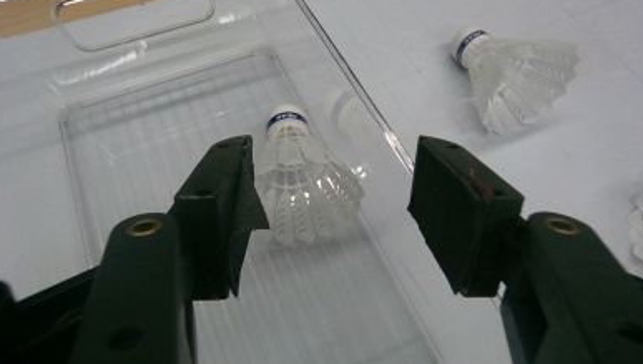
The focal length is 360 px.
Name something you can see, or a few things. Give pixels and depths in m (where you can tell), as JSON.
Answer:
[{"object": "white shuttlecock", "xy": [304, 183], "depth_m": 0.187}, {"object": "clear plastic tray", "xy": [39, 163]}]

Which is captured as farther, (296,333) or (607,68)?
(607,68)

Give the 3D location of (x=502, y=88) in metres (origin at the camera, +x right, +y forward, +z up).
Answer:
(0.118, 0.237, 0.061)

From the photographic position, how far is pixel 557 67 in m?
0.228

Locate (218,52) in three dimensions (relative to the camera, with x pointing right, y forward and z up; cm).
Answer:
(-7.7, 26.6, 9.6)

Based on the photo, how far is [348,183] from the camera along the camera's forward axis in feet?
0.619

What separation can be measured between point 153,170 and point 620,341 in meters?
0.226

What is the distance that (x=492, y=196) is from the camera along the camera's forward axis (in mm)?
80

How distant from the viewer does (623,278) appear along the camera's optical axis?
0.205 feet

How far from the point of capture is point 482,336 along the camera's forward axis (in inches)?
7.37

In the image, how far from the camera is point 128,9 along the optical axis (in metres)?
0.283

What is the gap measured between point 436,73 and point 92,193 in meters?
0.245

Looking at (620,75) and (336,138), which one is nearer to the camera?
(336,138)

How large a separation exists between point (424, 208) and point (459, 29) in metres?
0.238

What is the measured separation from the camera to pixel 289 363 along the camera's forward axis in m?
0.176

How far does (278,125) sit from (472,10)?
20.9 centimetres

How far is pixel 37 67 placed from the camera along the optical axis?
0.827ft
